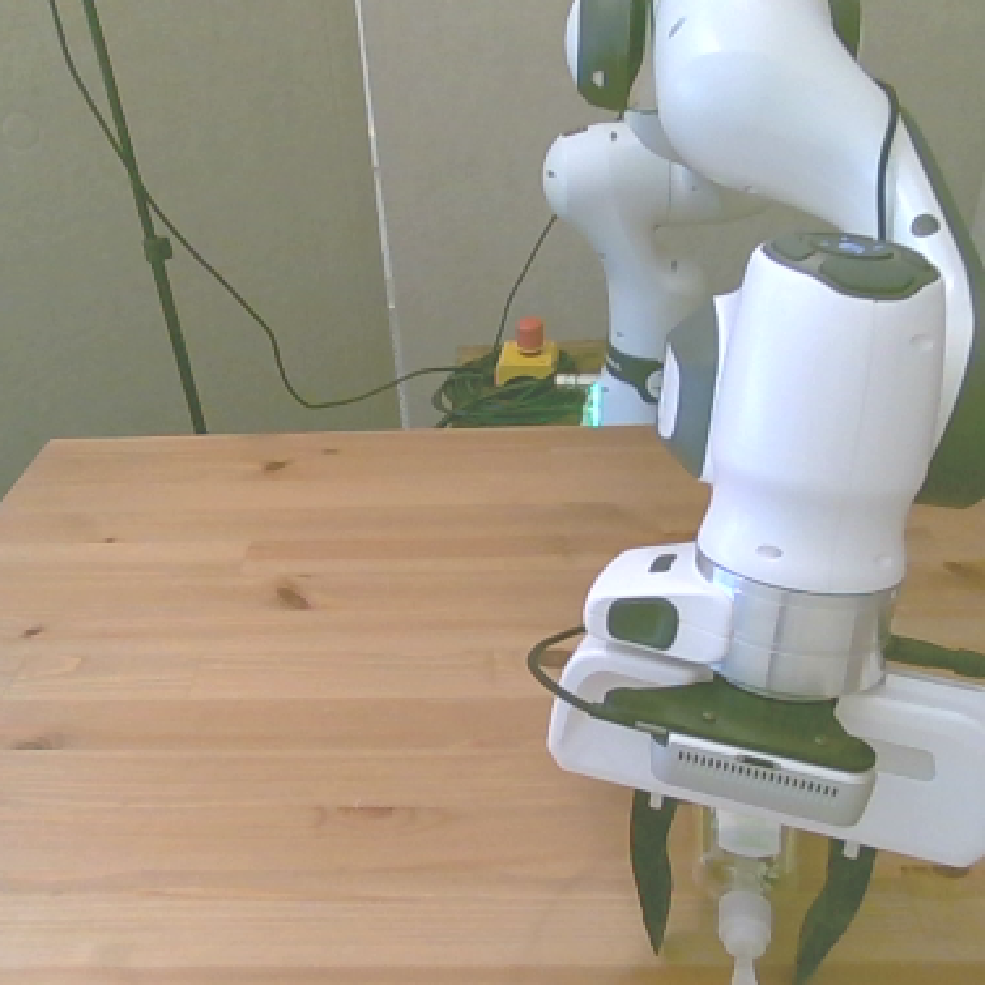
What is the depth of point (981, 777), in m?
0.425
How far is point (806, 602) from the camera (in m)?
0.403
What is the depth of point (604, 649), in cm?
45.8
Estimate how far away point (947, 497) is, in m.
0.490
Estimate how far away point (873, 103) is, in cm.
56.4
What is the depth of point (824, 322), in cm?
37.5
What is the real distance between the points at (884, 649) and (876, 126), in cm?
29.8
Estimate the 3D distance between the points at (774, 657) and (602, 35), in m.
0.499
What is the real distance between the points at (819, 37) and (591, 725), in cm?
39.9
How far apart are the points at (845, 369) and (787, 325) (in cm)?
2.7
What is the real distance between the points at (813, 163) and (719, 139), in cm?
5.5
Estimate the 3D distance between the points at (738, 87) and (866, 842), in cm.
39.9
